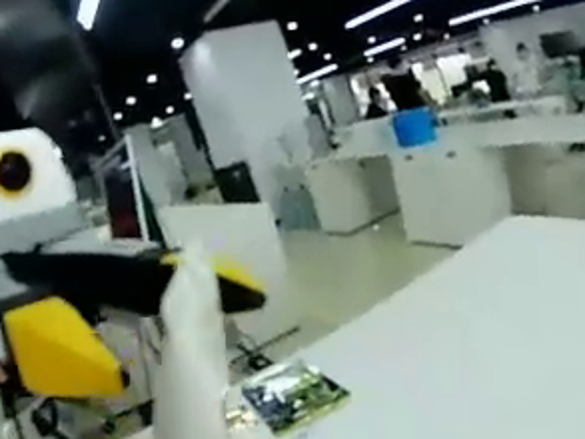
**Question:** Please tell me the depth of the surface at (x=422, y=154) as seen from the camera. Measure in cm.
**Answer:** It's about 277.7 cm away.

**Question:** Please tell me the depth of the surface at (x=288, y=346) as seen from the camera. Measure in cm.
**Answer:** It's about 214.2 cm away.

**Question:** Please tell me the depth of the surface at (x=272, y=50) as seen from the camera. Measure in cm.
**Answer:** It's about 467.6 cm away.

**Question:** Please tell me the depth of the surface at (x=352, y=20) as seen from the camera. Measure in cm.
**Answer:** It's about 546.5 cm away.

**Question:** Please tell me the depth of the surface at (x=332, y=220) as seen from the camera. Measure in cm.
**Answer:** It's about 390.5 cm away.

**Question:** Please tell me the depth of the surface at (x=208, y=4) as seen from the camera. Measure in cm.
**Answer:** It's about 393.7 cm away.

